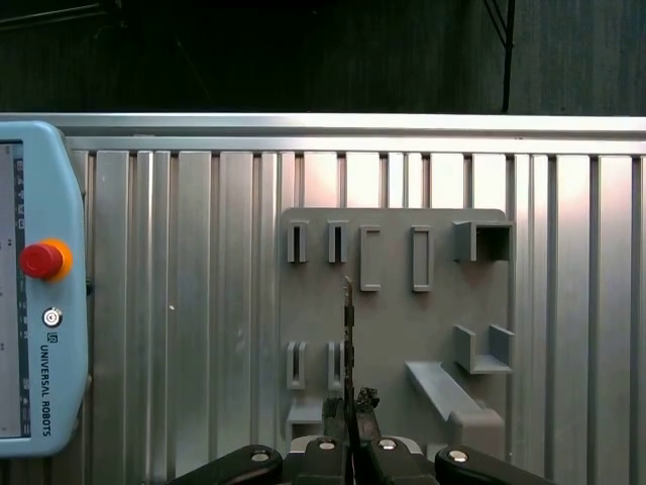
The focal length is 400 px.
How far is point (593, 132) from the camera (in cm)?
37.1
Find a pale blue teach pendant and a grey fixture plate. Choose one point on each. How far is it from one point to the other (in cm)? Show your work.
Pale blue teach pendant: pixel (29, 332), depth ~ 34.2 cm
Grey fixture plate: pixel (404, 332), depth ~ 36.6 cm
Difference across the image ~ 32.8 cm
Depth difference = 36.6 - 34.2 = 2.4 cm
Distance = sqrt(difference across the image**2 + depth difference**2) = sqrt(32.8**2 + 2.4**2) = 32.9 cm
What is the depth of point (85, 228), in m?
0.37
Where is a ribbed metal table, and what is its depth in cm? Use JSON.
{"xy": [202, 303], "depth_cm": 37.4}
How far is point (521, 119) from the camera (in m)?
0.37
